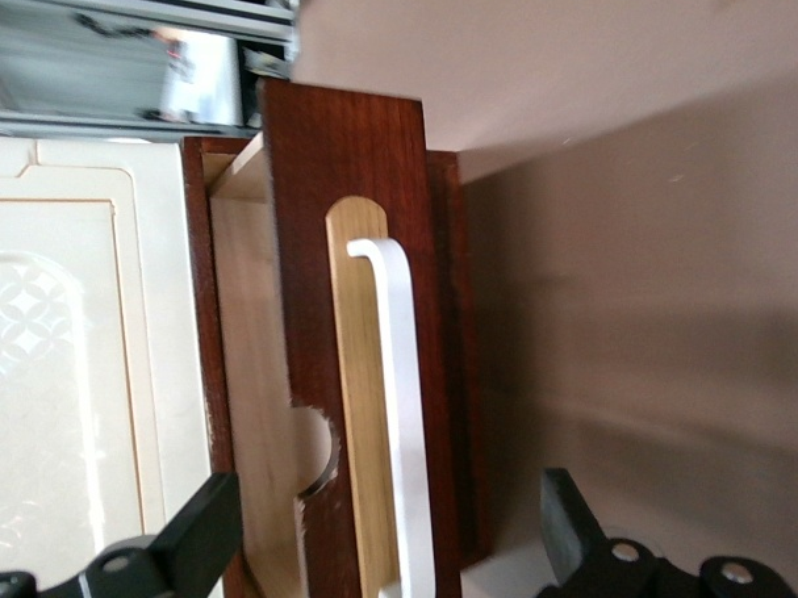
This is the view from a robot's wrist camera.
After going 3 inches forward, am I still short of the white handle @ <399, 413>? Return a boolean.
False

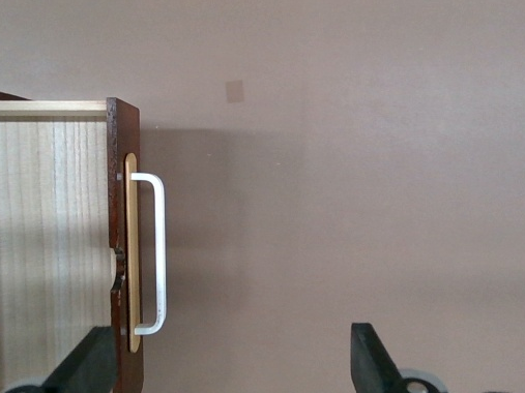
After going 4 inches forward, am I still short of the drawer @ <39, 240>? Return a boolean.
True

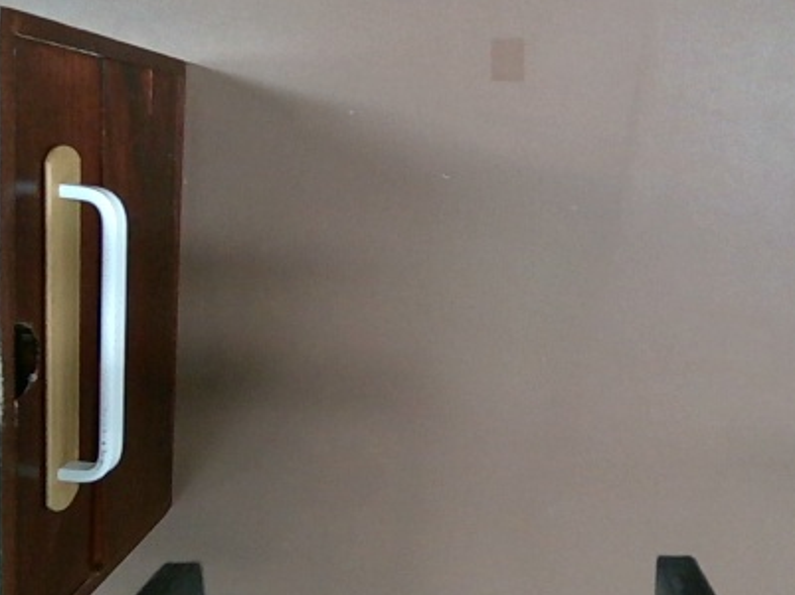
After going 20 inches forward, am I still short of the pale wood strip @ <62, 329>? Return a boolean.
False

